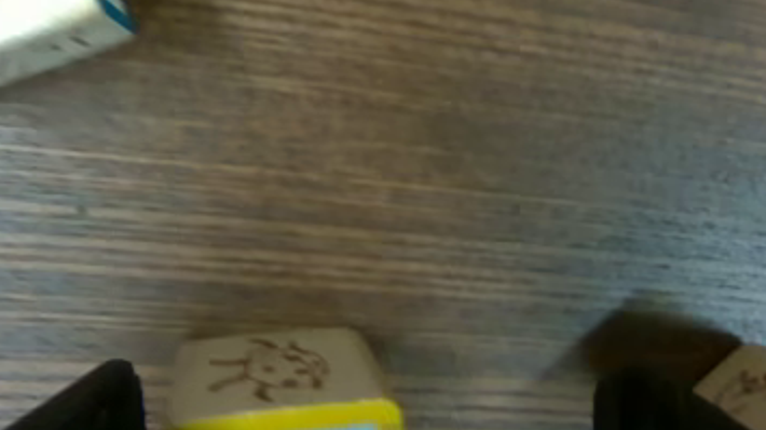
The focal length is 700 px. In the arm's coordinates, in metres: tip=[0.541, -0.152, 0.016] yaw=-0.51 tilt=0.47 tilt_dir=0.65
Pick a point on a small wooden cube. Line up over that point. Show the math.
Small wooden cube: pixel (283, 420)
Where the gripper would land: (376, 397)
Error right in the image ≈ -0.013 m
Error up in the image ≈ 0.001 m
Image right, in the arm's axes = (cos(yaw), sin(yaw)) = (cos(-0.51), sin(-0.51)) = (0.873, -0.488)
Image up, in the arm's axes = (-sin(yaw), cos(yaw)) = (0.488, 0.873)
Move = error right × image right + error up × image up = -0.013 × (0.873, -0.488) + 0.001 × (0.488, 0.873) = (-0.011, 0.007) m
New position = tip + move = (0.541, -0.152) + (-0.011, 0.007) = (0.530, -0.145) m
Length of the move = √((-0.011)² + 0.007²) = 0.013 m
Lined up to begin with (within 0.02 m)? 0.013 < 0.02, so yes
